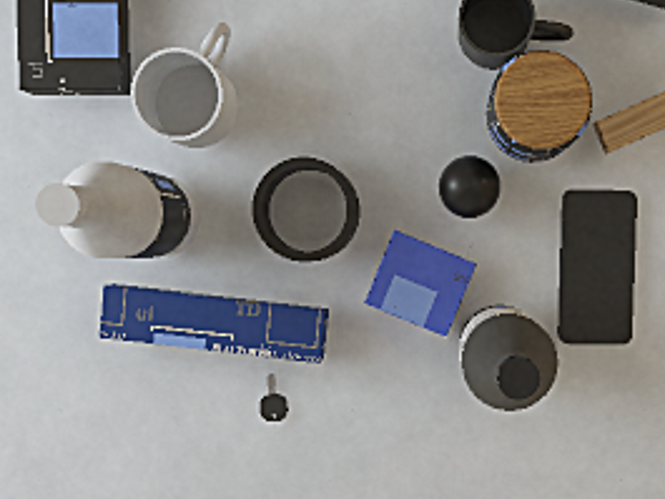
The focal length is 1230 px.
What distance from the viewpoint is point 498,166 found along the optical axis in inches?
45.11

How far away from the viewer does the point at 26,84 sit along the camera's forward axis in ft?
3.76

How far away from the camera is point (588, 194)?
113.0 centimetres

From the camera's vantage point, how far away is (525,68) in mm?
1021

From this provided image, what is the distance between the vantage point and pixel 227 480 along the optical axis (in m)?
1.17

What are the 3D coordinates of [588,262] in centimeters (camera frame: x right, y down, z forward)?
(23.7, 1.1, 113.0)

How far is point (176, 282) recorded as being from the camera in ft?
3.85

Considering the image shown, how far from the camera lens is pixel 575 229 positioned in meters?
1.13

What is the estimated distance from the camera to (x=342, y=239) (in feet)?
3.64

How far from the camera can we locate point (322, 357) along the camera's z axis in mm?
1144
